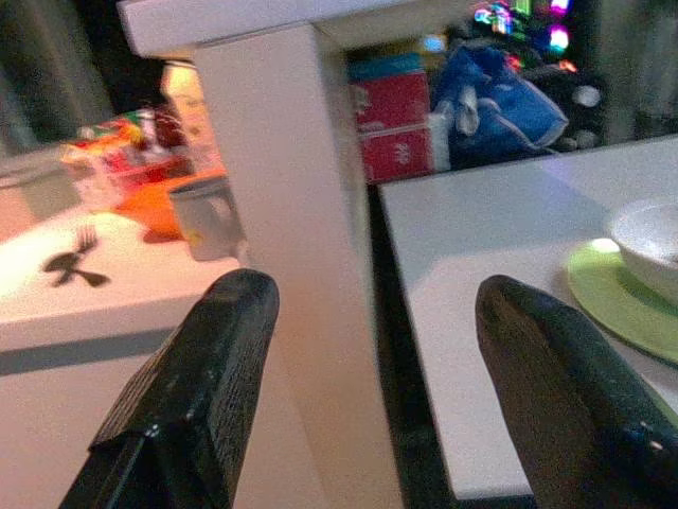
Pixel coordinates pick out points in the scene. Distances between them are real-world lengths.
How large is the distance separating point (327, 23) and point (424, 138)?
60.1 cm

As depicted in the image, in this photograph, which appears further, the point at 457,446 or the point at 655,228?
the point at 655,228

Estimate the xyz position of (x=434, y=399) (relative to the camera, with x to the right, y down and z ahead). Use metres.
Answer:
(0.068, 0.108, 0.318)

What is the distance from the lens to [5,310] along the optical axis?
46.0cm

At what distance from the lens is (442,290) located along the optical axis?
45.9 cm

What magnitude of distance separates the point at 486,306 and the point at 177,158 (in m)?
0.75

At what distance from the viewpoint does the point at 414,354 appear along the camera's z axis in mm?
395

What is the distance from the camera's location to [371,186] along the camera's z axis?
0.91 metres

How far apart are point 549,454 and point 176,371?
2.38 inches

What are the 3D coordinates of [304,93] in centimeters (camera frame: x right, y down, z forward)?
(-2.7, -11.4, 31.0)

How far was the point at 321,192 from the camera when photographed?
34.0 centimetres

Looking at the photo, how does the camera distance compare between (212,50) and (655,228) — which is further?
(655,228)

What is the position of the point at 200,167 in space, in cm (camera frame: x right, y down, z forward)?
(-22.9, -13.9, 69.7)

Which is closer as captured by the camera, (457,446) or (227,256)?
(457,446)

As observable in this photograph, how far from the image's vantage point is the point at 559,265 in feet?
1.46

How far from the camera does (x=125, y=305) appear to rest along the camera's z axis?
0.41 m

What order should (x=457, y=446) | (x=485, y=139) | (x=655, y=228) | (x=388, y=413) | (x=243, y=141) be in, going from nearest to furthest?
(x=457, y=446)
(x=243, y=141)
(x=655, y=228)
(x=388, y=413)
(x=485, y=139)

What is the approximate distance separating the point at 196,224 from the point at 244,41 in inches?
8.21

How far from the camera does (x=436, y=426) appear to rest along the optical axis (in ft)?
0.97

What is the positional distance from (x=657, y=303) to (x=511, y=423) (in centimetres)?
33.5

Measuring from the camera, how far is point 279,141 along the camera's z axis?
324mm

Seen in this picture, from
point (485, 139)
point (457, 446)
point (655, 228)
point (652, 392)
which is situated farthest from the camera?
point (485, 139)

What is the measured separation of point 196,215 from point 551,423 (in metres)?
0.42
